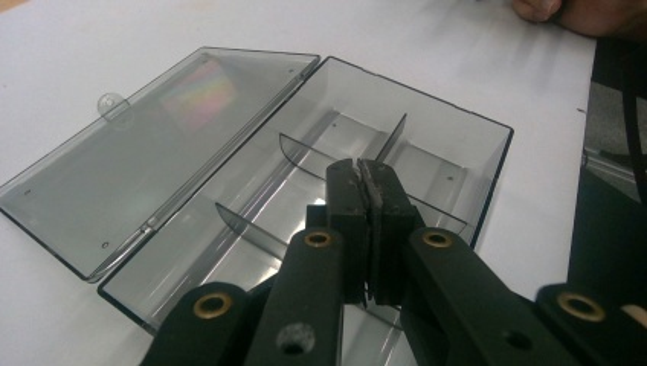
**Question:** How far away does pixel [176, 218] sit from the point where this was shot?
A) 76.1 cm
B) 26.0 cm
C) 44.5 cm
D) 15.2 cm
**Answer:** D

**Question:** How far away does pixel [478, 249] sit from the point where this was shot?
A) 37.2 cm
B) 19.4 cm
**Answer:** B

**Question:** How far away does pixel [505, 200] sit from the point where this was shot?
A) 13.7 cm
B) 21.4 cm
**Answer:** B

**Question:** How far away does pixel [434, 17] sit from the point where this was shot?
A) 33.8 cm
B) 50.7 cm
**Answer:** A

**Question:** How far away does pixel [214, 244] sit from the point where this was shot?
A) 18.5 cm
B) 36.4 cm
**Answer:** A

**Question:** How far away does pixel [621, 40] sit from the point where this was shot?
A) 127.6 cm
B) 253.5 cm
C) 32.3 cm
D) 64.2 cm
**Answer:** C

